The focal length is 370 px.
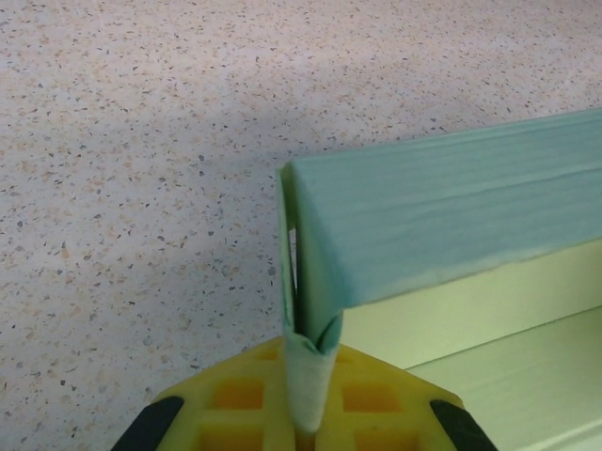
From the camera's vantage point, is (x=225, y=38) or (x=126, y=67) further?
(x=225, y=38)

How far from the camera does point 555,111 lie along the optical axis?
11.78 inches

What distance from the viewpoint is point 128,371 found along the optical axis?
15.9 cm

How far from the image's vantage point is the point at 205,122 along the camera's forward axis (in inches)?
9.30

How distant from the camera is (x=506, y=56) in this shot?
32.9 centimetres

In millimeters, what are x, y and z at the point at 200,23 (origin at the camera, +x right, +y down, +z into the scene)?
(-79, -160, 287)

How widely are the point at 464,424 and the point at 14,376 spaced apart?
177mm

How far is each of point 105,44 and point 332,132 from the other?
0.572ft

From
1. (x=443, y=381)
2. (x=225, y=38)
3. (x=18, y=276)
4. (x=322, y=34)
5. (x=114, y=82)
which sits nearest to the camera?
(x=443, y=381)

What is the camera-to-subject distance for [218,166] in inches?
8.68

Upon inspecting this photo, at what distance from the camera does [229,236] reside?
19.9cm

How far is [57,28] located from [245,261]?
0.226 meters

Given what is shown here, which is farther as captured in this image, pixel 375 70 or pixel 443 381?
pixel 375 70

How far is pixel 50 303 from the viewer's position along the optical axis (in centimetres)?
16.8

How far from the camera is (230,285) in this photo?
186 mm

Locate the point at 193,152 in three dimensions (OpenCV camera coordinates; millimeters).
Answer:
(-66, -44, 223)

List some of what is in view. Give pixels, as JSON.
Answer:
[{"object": "paper box", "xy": [451, 216]}]

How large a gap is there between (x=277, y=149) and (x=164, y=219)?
3.24 inches
